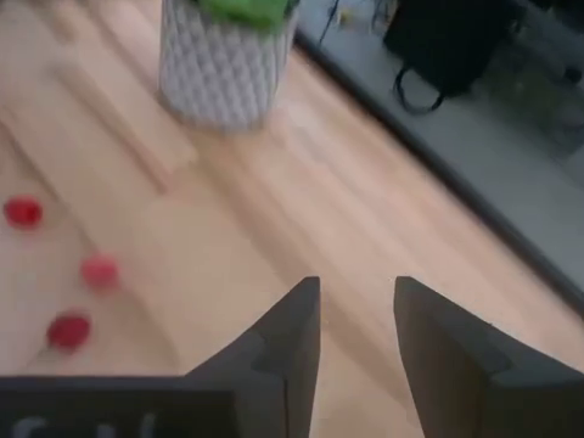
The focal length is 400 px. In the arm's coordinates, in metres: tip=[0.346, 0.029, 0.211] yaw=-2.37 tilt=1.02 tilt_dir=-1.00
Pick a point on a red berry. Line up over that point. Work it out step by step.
Red berry: at (69, 326)
Going straight down, the gripper lands at: (243, 424)
Error right in the image ≈ -0.128 m
Error up in the image ≈ 0.049 m
Image right, in the arm's axes = (cos(yaw), sin(yaw)) = (cos(-2.37), sin(-2.37)) = (-0.717, -0.697)
Image up, in the arm's axes = (-sin(yaw), cos(yaw)) = (0.697, -0.717)
Move = error right × image right + error up × image up = -0.128 × (-0.717, -0.697) + 0.049 × (0.697, -0.717) = (0.126, 0.054) m
Target = tip + move = (0.346, 0.029) + (0.126, 0.054) = (0.472, 0.083) m
Length of the move = √(0.126² + 0.054²) = 0.137 m
Already lined up (within 0.02 m)? 0.137 ≥ 0.02, so no
